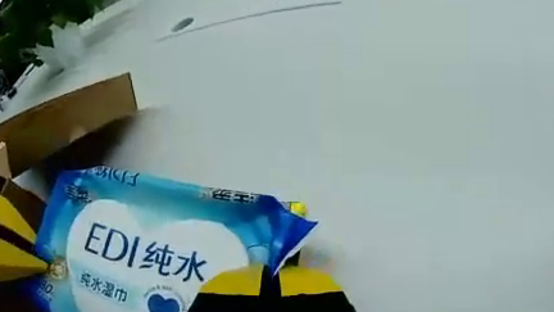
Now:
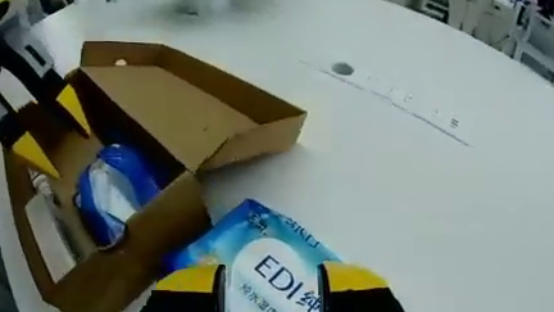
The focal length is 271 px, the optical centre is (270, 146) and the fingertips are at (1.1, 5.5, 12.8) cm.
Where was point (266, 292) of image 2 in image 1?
[105, 271]
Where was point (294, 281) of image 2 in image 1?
[128, 241]
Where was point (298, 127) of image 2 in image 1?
[129, 89]
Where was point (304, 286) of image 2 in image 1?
[142, 241]
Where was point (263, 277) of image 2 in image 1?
[96, 255]
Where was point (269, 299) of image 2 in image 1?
[112, 279]
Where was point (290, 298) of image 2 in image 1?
[132, 265]
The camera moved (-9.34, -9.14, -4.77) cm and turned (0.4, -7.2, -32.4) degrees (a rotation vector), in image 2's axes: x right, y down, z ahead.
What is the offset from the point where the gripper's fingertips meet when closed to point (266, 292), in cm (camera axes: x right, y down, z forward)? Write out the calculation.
Match in image 1: (105, 271)
Lens distortion: too large to triangulate
Depth ~ 17.7 cm
Right of the camera ~ -0.3 cm
Down from the camera ~ 10.6 cm
From the fingertips = (right, down, depth) - fingertips = (-0.3, 10.6, 17.7) - (1.1, 5.5, 12.8) = (-1.4, 5.1, 4.9) cm
Between the fingers? no
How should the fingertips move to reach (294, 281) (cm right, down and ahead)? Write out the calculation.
Match in image 1: (128, 241)
Lens distortion: too large to triangulate
Depth ~ 18.4 cm
Right of the camera ~ 1.8 cm
Down from the camera ~ 10.1 cm
From the fingertips = (right, down, depth) - fingertips = (1.8, 10.1, 18.4) - (1.1, 5.5, 12.8) = (0.7, 4.6, 5.6) cm
Between the fingers? no
